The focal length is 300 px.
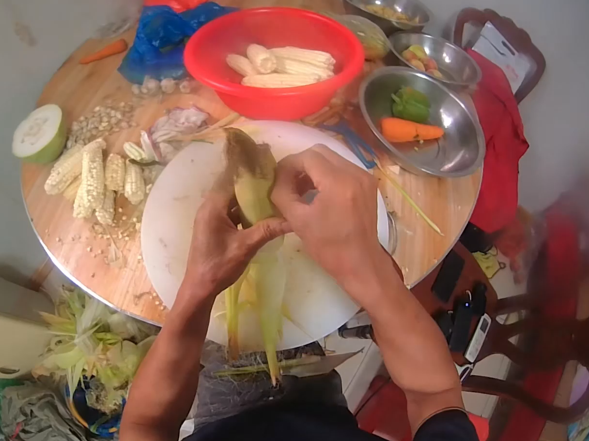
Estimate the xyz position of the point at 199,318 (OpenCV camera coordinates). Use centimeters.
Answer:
(-9.8, 10.7, 29.8)

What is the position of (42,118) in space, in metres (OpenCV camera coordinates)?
(-0.572, -0.243, 0.478)

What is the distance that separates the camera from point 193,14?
2.310ft

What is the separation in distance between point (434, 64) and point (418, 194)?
43.3cm

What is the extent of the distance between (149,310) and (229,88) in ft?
1.48

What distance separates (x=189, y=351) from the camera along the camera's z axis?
301 mm

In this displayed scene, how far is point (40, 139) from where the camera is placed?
452 millimetres

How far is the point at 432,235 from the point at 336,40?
0.48 metres

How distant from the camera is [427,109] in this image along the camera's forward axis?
619 mm

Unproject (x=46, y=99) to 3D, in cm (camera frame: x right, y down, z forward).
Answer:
(-75.7, -39.0, 63.8)

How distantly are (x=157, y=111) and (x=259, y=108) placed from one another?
0.827 ft

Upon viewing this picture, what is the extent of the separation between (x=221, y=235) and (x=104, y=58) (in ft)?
2.97

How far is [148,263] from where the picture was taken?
0.45m

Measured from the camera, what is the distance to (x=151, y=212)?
1.568 ft

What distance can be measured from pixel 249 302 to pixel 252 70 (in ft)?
1.64

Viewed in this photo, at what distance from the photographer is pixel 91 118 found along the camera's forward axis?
0.59m

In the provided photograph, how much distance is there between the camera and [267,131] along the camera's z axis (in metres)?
0.57

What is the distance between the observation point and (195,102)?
63.6cm
